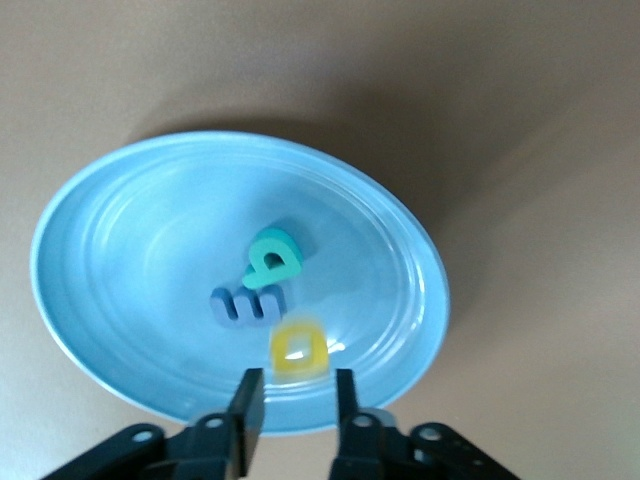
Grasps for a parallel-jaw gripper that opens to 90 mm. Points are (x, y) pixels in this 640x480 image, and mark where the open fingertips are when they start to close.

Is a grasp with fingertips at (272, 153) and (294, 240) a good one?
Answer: No

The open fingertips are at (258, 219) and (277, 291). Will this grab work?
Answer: Yes

